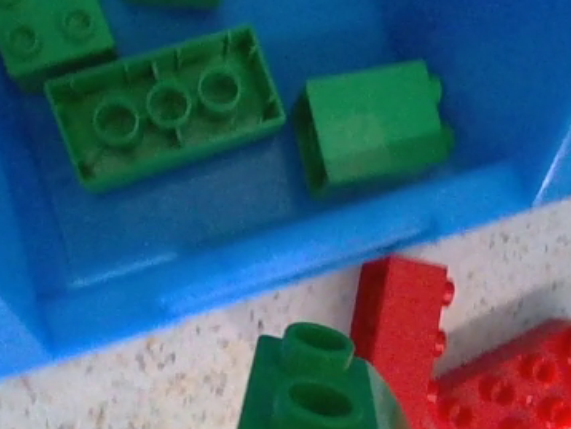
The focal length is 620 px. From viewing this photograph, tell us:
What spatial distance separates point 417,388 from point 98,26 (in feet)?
0.472

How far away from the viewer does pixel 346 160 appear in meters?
0.183

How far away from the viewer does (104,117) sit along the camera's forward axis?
0.620 feet

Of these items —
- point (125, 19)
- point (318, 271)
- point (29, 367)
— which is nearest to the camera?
point (29, 367)

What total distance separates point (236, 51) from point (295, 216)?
5.6cm

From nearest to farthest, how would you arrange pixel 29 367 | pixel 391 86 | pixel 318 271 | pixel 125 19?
1. pixel 29 367
2. pixel 318 271
3. pixel 391 86
4. pixel 125 19

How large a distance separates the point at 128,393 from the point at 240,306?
0.045 meters

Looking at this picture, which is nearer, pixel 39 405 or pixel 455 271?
pixel 39 405

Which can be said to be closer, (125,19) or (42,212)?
(42,212)

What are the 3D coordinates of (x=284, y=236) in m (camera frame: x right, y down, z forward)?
(0.000, 0.006, 0.157)

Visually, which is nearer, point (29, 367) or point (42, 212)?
point (29, 367)

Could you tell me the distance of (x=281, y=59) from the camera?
21.7 cm

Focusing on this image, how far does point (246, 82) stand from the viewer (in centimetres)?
19.8

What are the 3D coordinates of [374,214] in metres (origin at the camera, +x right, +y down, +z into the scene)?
(0.023, 0.000, 0.161)

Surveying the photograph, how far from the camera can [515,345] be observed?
21.2 cm

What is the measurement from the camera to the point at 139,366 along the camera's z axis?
0.661 feet

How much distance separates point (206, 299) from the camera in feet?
0.507

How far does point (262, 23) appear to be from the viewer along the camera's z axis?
0.713 feet

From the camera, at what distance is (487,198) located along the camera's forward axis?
16.5 cm

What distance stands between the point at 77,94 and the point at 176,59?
0.101 feet

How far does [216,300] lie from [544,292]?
0.133 metres

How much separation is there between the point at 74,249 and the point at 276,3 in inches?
4.22

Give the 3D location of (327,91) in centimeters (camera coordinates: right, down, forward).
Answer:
(1.3, -3.6, 18.4)
